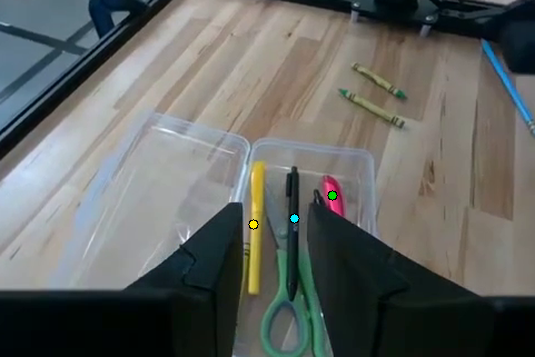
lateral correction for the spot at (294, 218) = Right
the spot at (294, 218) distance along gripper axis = 8.9 inches
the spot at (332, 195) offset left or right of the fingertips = Right: 3.1 inches
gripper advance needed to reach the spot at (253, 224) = 8.6 inches
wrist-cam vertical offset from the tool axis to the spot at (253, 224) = Down: 5.0 inches
